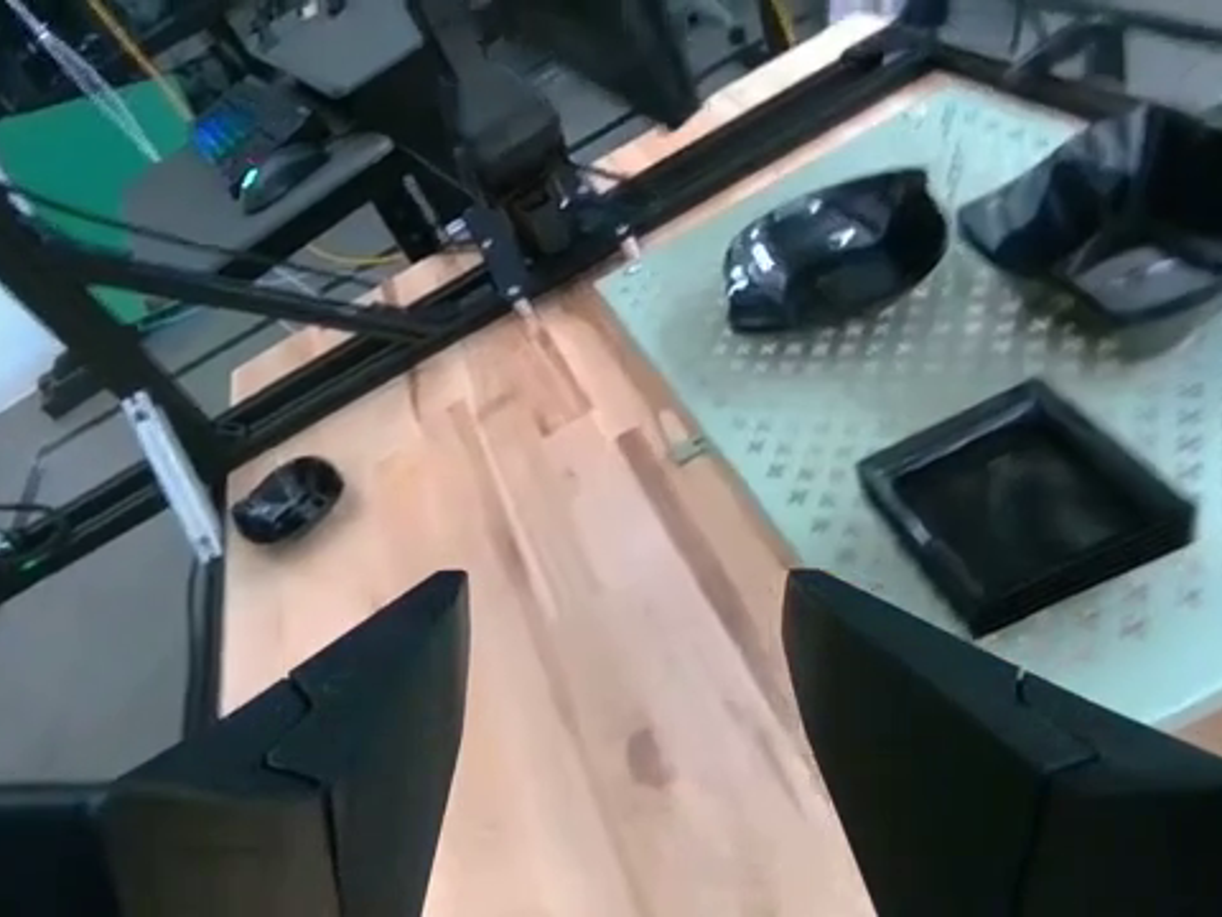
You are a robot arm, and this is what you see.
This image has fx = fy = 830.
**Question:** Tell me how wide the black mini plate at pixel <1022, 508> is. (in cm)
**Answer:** 6.3 centimetres

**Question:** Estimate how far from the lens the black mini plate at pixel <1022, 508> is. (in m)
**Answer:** 0.233 metres

